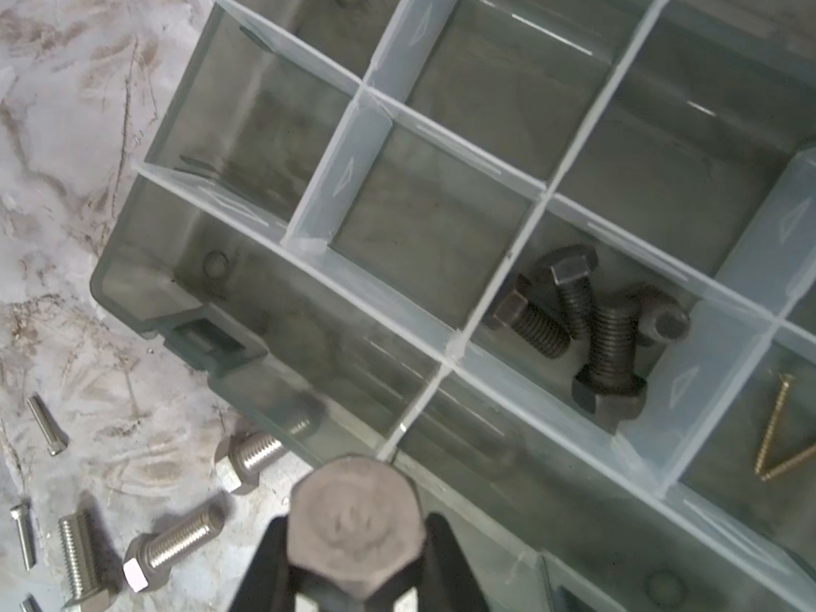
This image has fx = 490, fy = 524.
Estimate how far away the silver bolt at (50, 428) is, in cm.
27.6
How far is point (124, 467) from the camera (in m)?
0.272
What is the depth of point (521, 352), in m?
0.212
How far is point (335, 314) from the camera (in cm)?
23.6
